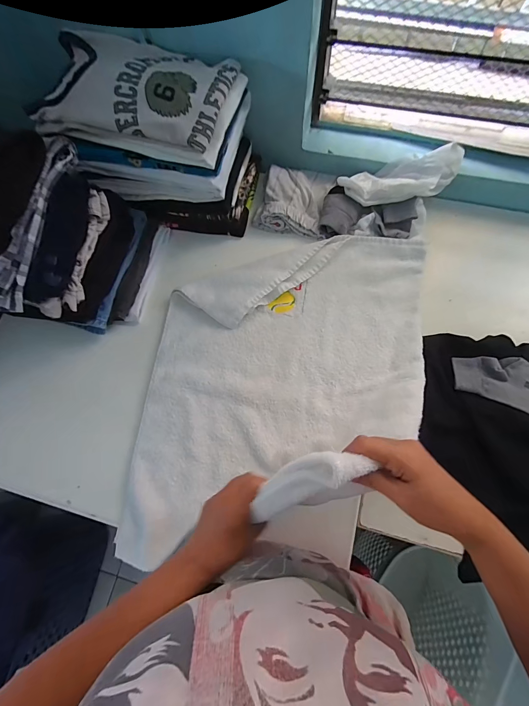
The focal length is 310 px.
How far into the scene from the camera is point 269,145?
67.5 centimetres

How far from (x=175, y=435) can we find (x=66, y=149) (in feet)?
1.573

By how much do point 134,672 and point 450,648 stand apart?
1.103 meters

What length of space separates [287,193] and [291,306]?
261 mm

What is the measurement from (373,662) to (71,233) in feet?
2.013

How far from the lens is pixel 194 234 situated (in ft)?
2.247

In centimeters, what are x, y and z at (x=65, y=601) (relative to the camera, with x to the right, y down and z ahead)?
(-59.0, 73.7, 91.5)

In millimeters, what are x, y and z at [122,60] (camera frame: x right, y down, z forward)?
(-231, -474, 499)

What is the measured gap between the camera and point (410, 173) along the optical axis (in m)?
0.618

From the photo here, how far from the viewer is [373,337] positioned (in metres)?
0.587

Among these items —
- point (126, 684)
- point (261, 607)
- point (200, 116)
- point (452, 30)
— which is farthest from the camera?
point (452, 30)

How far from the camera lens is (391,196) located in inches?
24.31

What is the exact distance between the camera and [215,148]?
50.1 centimetres

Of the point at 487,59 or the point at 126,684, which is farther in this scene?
the point at 487,59

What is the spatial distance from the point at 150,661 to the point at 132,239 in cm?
62.3

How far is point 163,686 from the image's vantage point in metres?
0.178

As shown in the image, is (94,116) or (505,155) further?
(505,155)

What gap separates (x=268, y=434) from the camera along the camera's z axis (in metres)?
0.543

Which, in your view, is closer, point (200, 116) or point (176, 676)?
point (176, 676)

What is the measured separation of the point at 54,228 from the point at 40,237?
0.026m

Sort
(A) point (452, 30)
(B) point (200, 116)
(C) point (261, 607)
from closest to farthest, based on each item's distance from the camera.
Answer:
(C) point (261, 607) → (B) point (200, 116) → (A) point (452, 30)

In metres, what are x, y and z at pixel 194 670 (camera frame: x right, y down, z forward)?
(-0.043, 0.193, 0.188)

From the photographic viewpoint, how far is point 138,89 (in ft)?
1.602
